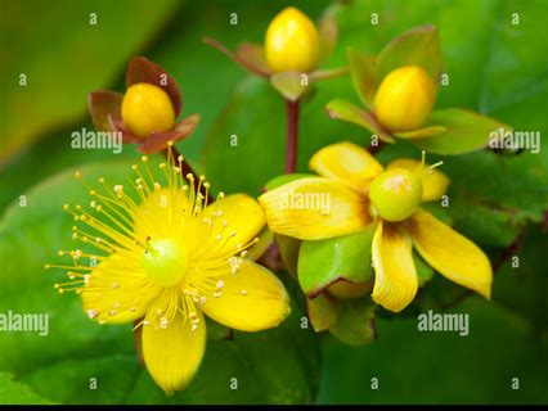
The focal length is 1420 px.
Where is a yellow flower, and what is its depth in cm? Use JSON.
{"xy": [173, 267], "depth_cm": 16.5}
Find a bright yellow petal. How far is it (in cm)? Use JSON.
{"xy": [315, 209], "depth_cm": 16.2}
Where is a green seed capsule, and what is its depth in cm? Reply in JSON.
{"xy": [396, 194], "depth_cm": 16.0}
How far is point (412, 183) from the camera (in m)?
0.161
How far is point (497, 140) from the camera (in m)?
0.172
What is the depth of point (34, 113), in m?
0.225
